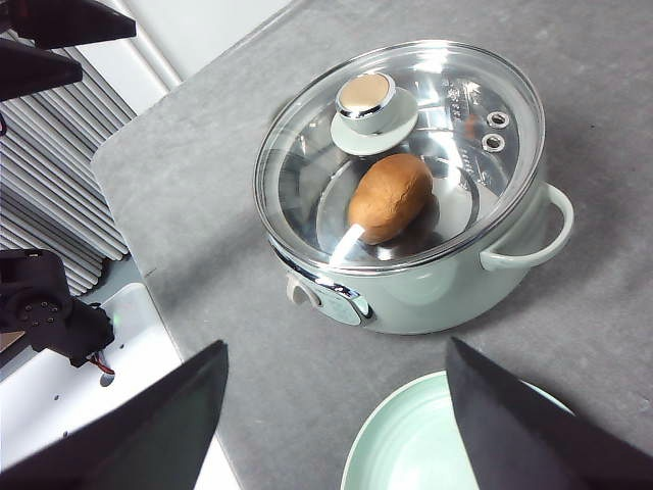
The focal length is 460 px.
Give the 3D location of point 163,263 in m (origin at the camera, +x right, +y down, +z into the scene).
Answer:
(-0.221, 0.026, 0.596)

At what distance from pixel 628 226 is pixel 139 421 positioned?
17.90 inches

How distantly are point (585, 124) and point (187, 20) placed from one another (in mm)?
1311

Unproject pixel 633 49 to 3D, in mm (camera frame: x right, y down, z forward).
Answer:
(337, -220, 522)

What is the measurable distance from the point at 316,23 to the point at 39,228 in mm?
1194

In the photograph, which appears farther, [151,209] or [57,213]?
[57,213]

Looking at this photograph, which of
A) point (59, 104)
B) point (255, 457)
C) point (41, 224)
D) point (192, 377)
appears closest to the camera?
point (192, 377)

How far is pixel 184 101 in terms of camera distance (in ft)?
2.560

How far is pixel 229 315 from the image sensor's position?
20.41 inches

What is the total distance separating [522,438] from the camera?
0.082 meters

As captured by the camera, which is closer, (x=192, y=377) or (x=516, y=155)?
(x=192, y=377)

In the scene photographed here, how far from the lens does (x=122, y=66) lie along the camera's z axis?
1.441m

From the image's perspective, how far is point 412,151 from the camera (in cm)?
48.2

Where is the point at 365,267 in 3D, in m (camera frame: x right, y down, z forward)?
(0.022, 0.018, 0.335)

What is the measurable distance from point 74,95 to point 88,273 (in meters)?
0.625

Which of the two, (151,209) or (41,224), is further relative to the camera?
(41,224)

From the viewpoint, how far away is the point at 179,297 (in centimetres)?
55.7

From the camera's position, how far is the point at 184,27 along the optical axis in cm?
144.3

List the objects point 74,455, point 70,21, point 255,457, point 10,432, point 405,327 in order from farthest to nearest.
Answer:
point 10,432 → point 255,457 → point 405,327 → point 70,21 → point 74,455

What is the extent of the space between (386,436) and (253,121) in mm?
484

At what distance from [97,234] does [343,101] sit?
59.91 inches

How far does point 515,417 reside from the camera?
85 millimetres

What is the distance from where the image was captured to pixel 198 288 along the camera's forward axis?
1.819ft
